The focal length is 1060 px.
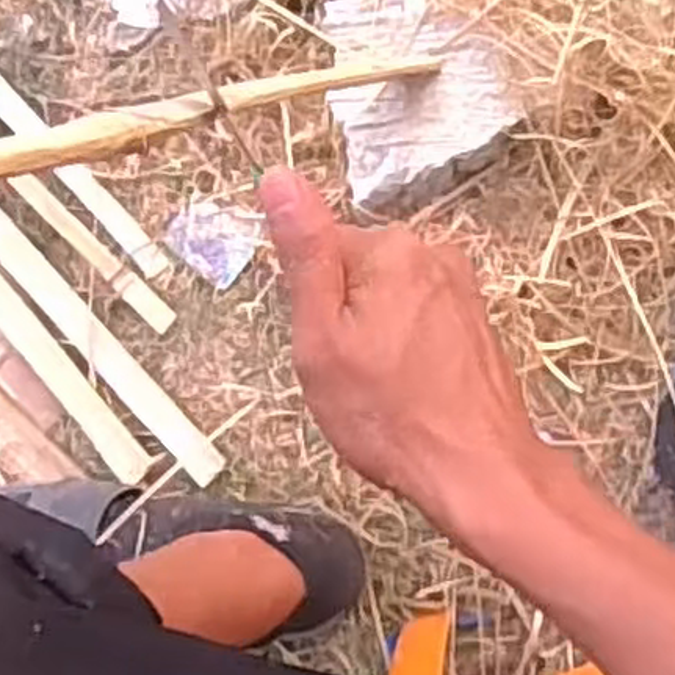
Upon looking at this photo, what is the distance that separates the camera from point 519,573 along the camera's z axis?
1.032ft

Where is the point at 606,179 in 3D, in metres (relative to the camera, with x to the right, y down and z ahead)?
(0.163, -0.095, 0.618)

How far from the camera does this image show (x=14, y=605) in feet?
1.124

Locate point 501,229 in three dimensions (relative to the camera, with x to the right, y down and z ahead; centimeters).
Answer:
(10.3, -6.8, 65.2)

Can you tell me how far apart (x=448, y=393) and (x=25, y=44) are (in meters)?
0.556

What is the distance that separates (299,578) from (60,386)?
237 millimetres

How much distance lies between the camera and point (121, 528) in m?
0.643

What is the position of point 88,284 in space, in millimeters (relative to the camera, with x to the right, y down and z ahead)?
(-168, -38, 736)

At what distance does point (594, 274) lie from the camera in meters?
0.637

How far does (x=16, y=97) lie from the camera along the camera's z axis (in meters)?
0.765

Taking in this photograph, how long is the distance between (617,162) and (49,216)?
389 mm

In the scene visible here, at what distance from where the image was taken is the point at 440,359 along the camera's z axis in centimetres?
33.9

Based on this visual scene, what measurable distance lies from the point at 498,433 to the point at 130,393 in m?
0.428

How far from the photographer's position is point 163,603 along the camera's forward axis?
483 mm

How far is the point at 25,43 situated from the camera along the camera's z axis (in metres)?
0.767

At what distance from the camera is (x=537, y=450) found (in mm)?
340
